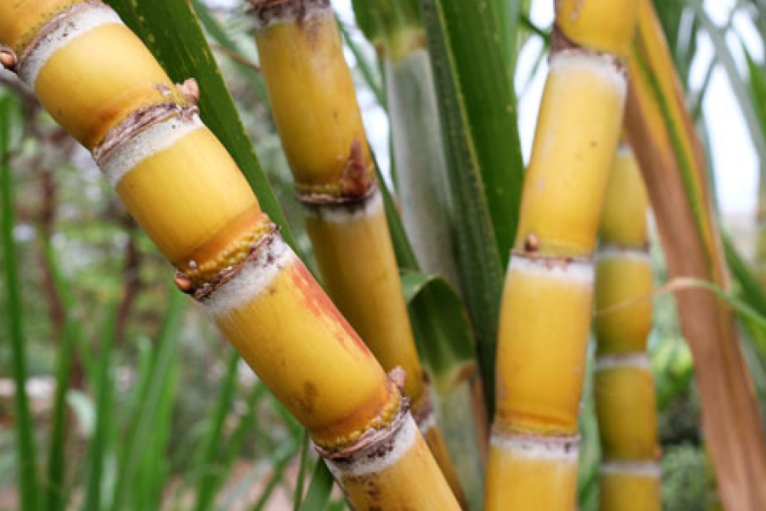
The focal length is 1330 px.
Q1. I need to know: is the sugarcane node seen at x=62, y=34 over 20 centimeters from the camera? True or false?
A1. true

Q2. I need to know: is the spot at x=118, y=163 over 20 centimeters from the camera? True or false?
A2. true

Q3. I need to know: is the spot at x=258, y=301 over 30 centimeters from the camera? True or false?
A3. true

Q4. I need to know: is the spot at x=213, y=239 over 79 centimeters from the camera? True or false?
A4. false

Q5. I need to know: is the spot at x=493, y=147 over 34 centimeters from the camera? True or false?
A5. true

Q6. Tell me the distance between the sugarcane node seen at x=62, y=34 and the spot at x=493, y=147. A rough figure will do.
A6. 8 inches

